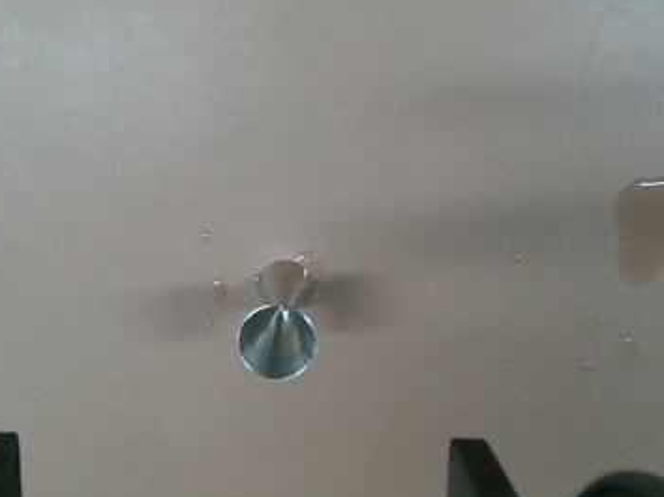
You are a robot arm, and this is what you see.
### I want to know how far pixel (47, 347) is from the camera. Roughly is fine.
56 cm.

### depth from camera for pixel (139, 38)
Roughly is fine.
51 cm.

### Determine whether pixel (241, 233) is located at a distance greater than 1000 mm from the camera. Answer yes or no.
No.

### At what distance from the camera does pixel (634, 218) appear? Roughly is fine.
55 cm.

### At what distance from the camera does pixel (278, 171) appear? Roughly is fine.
54 cm.

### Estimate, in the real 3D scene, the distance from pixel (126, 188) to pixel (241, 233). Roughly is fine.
9 cm.

